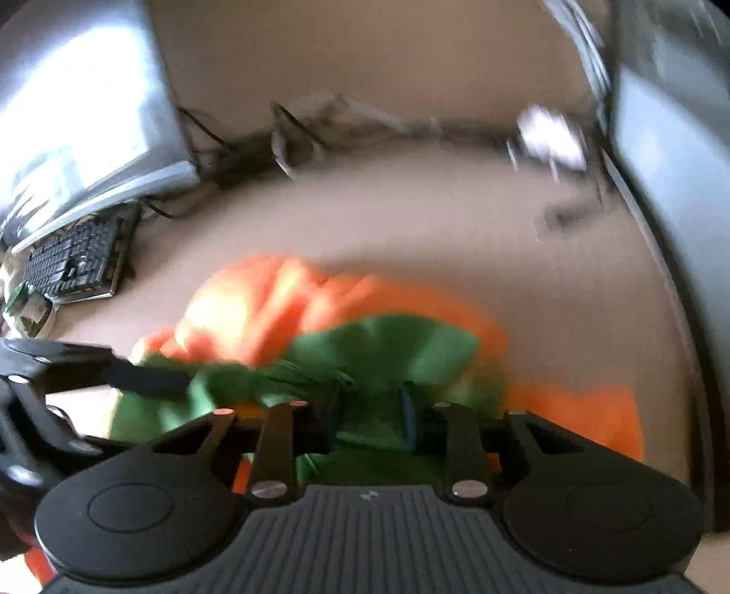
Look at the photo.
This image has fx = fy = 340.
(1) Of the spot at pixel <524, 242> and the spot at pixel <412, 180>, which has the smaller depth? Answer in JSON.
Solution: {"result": "spot at pixel <524, 242>"}
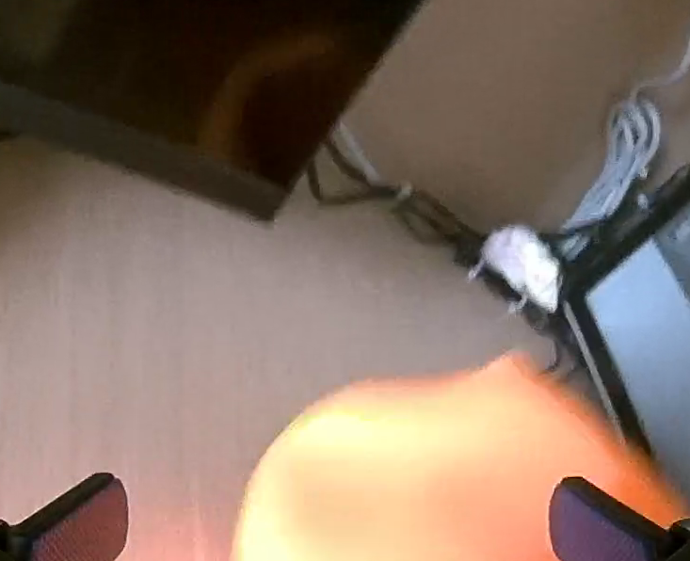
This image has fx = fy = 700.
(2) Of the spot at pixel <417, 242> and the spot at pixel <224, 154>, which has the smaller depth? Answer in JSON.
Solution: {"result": "spot at pixel <224, 154>"}
